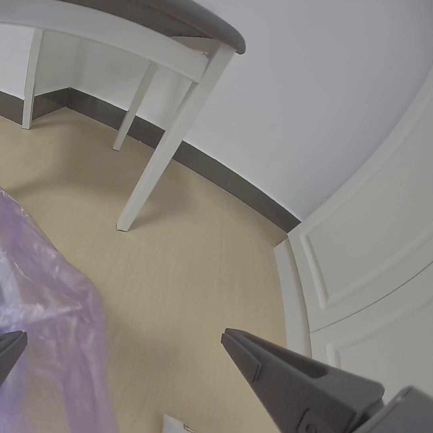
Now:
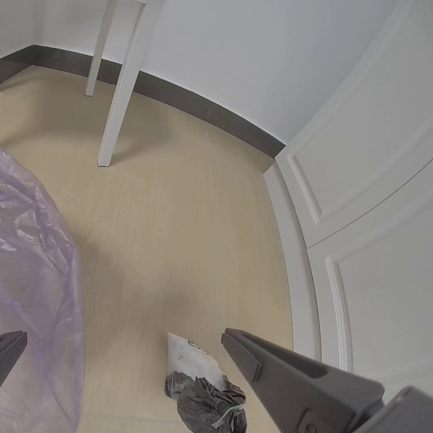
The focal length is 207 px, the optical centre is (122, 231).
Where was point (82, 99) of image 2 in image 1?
[109, 153]
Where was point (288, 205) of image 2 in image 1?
[296, 285]
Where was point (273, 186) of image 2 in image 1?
[283, 263]
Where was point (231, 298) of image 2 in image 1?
[230, 380]
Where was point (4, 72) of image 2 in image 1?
[37, 110]
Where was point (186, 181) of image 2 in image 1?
[200, 254]
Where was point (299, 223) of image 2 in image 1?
[305, 306]
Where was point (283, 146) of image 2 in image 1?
[298, 222]
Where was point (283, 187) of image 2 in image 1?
[293, 265]
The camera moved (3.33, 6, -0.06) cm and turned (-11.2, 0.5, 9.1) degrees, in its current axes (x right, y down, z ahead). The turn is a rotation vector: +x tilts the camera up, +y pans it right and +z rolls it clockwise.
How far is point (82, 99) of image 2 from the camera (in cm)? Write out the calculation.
Match in image 1: (109, 153)
Lens distortion: too large to triangulate
Depth by eye ~ 63.2 cm
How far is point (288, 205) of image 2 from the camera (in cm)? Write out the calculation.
Match in image 1: (296, 285)
Lens distortion: too large to triangulate
Depth by eye ~ 55.0 cm
